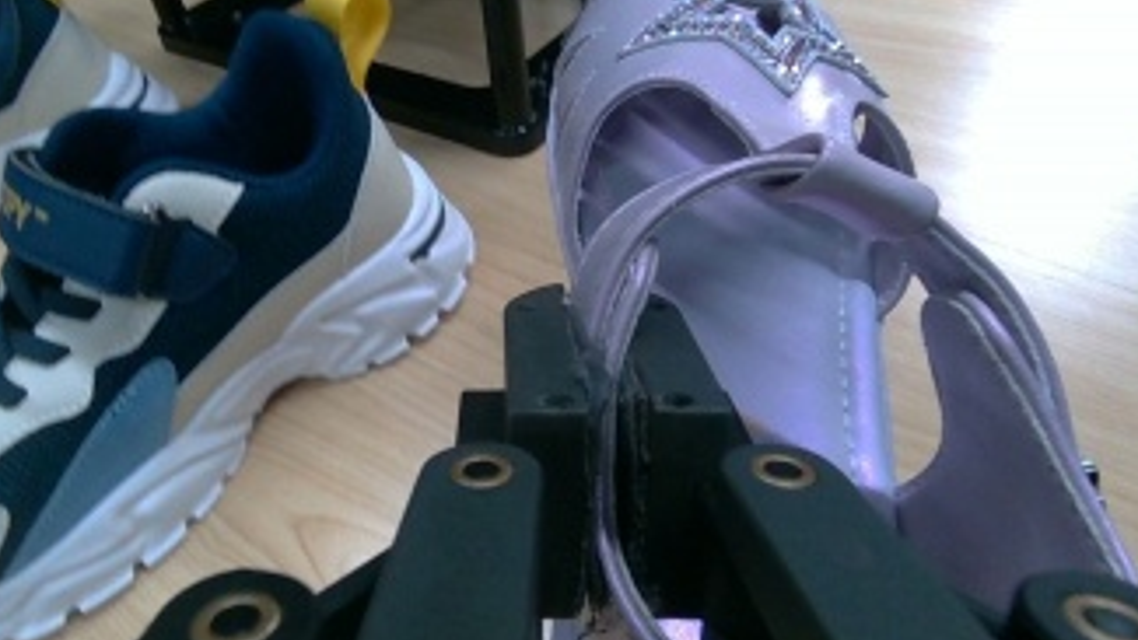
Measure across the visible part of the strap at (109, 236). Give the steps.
Real span ≈ 2.1 cm
Edge pixels: (88, 284), (122, 208)
Apparent span = √((122 − 88)² + (284 − 208)²) = 83 px
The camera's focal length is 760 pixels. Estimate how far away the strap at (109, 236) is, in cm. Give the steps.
Depth = focal length × real span ÷ apparent span = 760 × 2.1 ÷ 83 = 19.2 cm
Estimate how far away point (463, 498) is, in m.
0.067
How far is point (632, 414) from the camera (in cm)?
8.2
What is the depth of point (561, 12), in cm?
44.1
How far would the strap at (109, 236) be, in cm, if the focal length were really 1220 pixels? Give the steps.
Depth = focal length × real span ÷ apparent span = 1220 × 2.1 ÷ 83 = 30.9 cm
